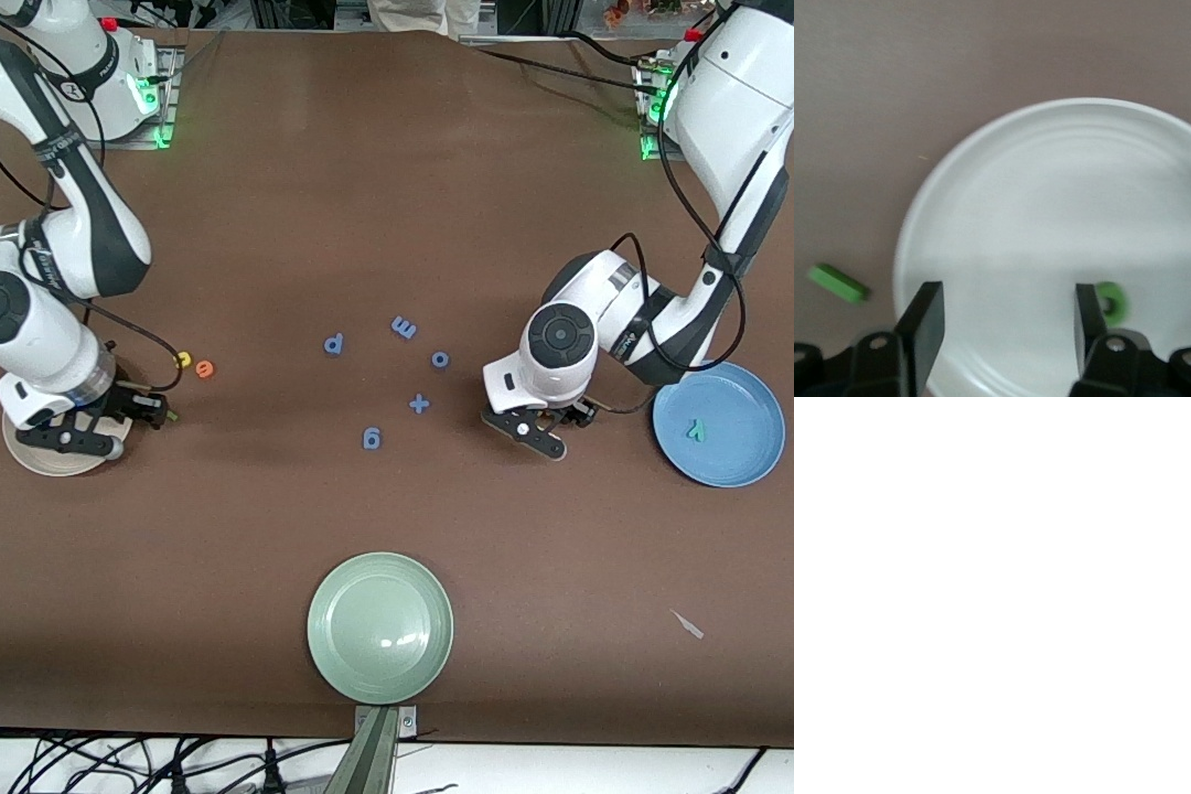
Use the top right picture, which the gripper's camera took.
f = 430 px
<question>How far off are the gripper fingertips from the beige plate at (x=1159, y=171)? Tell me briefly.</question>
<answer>The Euclidean distance from the gripper fingertips to the beige plate at (x=1159, y=171) is 11.4 cm.</answer>
